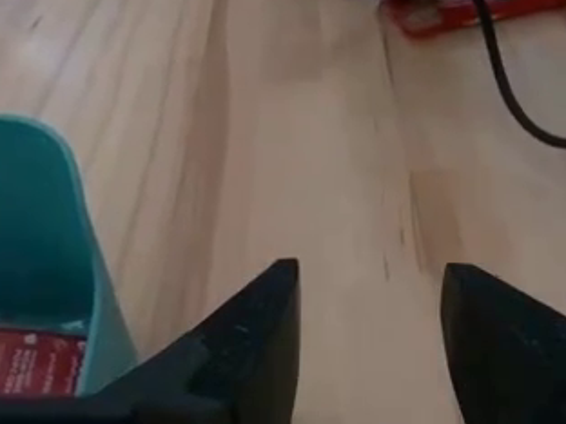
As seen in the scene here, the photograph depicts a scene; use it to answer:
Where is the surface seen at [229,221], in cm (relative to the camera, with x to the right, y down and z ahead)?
(-3.1, 0.6, 35.1)

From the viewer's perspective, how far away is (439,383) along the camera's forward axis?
0.264m

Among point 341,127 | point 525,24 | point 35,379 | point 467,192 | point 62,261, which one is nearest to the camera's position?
point 35,379

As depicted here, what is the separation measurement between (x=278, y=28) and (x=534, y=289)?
31.0 cm

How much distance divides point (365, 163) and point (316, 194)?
0.039 m

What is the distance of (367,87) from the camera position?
41.6 cm

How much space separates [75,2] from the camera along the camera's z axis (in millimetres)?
581

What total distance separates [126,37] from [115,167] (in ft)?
0.566

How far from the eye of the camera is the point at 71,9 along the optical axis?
0.573 m

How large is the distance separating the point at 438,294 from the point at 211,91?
0.781 ft

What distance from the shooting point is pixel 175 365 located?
6.8 centimetres

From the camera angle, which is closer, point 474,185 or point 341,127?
point 474,185

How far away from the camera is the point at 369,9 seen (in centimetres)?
48.8

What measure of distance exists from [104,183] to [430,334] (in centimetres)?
23.1

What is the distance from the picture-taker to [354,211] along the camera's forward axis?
13.40 inches

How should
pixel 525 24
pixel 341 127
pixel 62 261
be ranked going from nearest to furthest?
1. pixel 62 261
2. pixel 341 127
3. pixel 525 24

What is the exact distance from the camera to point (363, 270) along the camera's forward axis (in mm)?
311

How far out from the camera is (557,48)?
16.23 inches

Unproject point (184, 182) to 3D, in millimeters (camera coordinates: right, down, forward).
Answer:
(-62, -19, 379)

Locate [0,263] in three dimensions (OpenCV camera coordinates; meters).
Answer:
(-0.134, 0.024, 0.291)

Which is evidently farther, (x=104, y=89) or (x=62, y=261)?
(x=104, y=89)

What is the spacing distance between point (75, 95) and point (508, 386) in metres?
0.451
